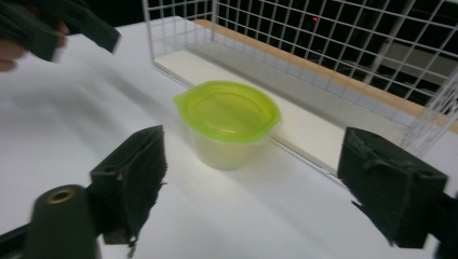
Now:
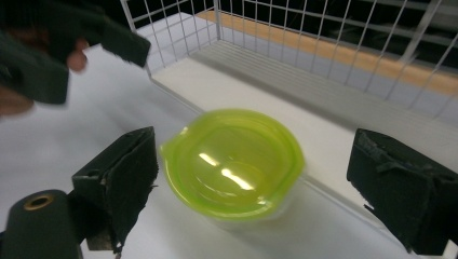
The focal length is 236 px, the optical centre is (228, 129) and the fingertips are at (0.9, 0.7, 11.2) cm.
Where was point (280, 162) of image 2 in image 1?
[262, 117]
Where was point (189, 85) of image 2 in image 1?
[187, 69]
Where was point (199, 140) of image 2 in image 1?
[203, 97]
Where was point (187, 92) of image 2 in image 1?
[185, 74]
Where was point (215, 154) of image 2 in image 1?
[215, 108]
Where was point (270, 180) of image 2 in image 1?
[254, 127]
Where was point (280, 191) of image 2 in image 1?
[261, 130]
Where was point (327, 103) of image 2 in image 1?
[298, 94]
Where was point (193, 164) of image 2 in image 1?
[199, 111]
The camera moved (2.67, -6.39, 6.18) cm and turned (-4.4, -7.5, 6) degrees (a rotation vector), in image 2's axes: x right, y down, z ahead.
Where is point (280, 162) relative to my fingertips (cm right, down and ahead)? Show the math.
In image 1: (262, 117)
Lens distortion: small
Corrected for the turn = (262, 117) rotated by (4.4, 7.5, -6) degrees = (292, 93)
Shift in y = 93 - 162 = -69 px
Pixels from centre = 93 - 129 = -36 px
Depth = (focal length · move down - pixels from centre · move ahead) / shift = (236 · (-6.39) - (-36) · 6.18) / (-69) = (-1508.04 - (-222.48)) / (-69) = -1285.56 / (-69) = 18.6 cm
Right of the camera = (x - centre x) · depth / focal length = (280 - 228) · 18.6 / 236 = 4.1 cm
Down from the camera = (y - centre y) · depth / focal length = (162 - 129) · 18.6 / 236 = 2.6 cm
Offset = (right, down, depth) - fingertips = (4.1, 2.6, 18.6) - (0.9, 0.7, 11.2) = (3.2, 1.9, 7.4) cm
Is that point where the fingertips would close? no
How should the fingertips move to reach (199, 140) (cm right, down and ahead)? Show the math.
In image 1: (203, 97)
Lens distortion: small
Corrected for the turn = (203, 97) rotated by (4.4, 7.5, -6) degrees = (230, 80)
Shift in y = 80 - 140 = -60 px
Pixels from centre = 80 - 129 = -49 px
Depth = (focal length · move down - pixels from centre · move ahead) / shift = (236 · (-6.39) - (-49) · 6.18) / (-60) = (-1508.04 - (-302.82)) / (-60) = -1205.22 / (-60) = 20.1 cm
Right of the camera = (x - centre x) · depth / focal length = (199 - 228) · 20.1 / 236 = -2.5 cm
Down from the camera = (y - centre y) · depth / focal length = (140 - 129) · 20.1 / 236 = 0.9 cm
Offset = (right, down, depth) - fingertips = (-2.5, 0.9, 20.1) - (0.9, 0.7, 11.2) = (-3.4, 0.2, 8.9) cm
Is that point where the fingertips would close? no
